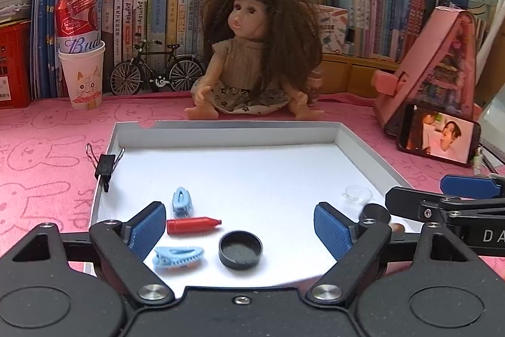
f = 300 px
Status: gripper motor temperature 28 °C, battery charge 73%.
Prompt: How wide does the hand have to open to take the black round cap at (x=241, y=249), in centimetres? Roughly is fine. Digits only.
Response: 3

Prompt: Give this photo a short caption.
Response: Gripper over a tray of small items

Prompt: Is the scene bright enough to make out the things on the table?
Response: Yes, the scene is well lit and the items on the table are easy to see.

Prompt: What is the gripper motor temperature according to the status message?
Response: The gripper motor temperature is 28 °C.

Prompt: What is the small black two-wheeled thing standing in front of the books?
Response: A model bicycle

